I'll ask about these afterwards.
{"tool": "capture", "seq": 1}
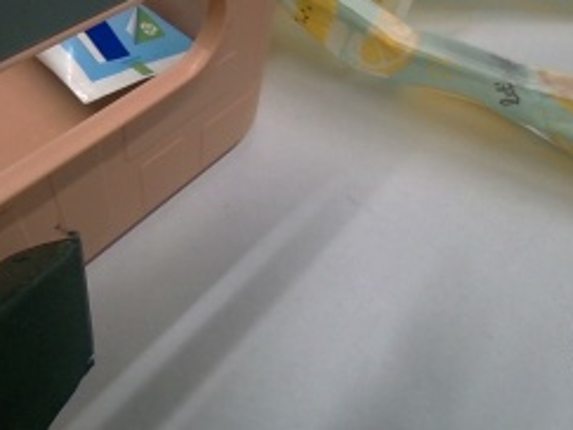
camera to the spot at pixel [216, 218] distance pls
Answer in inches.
6.5 inches

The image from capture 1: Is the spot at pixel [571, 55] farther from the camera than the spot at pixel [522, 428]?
yes

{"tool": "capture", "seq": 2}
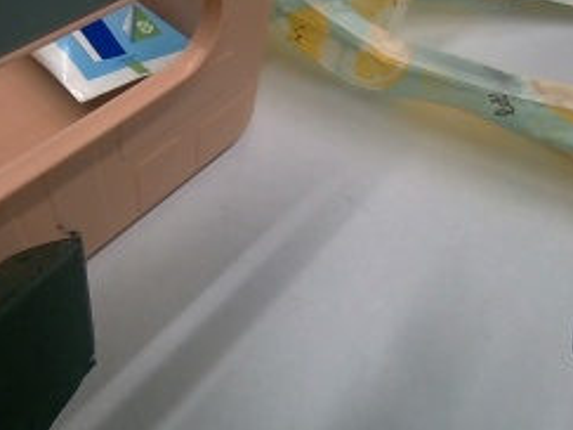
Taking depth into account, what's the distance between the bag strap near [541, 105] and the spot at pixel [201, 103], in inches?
4.7 inches

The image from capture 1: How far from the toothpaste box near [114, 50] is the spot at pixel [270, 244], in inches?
3.5 inches

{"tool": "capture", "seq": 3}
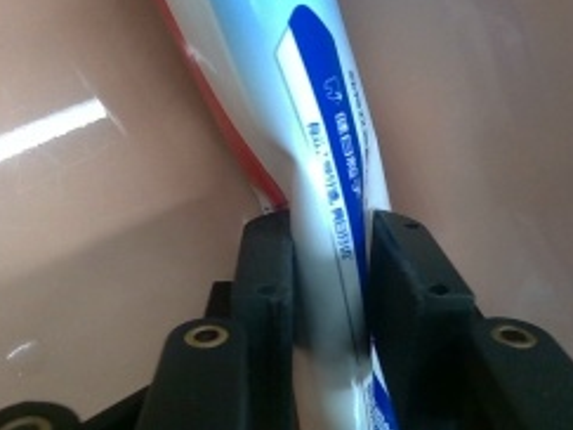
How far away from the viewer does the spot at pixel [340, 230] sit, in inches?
3.6 inches

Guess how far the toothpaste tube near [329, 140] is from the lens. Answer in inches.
3.6 inches

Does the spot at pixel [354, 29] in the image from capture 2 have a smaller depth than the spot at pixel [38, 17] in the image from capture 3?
no

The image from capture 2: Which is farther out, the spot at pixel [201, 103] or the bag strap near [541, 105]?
the bag strap near [541, 105]

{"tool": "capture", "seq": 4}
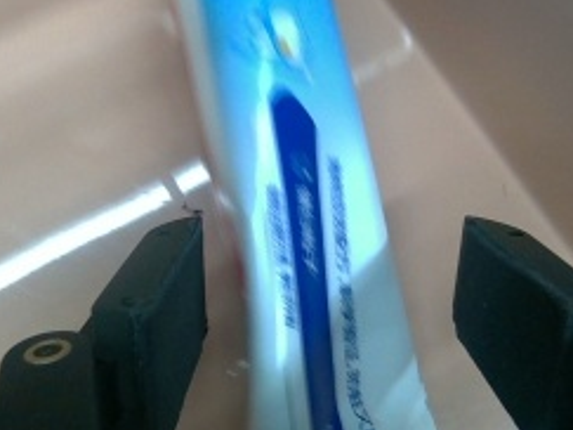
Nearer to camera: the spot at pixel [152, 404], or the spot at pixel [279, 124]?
the spot at pixel [152, 404]

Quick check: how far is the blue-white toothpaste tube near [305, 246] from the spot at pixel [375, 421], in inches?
1.3 inches

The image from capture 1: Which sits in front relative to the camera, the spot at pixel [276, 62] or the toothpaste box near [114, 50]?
the toothpaste box near [114, 50]

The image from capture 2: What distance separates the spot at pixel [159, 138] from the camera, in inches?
5.4 inches

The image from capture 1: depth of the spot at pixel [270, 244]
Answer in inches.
6.4 inches

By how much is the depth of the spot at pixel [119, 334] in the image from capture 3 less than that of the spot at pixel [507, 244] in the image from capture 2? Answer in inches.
2.4 inches

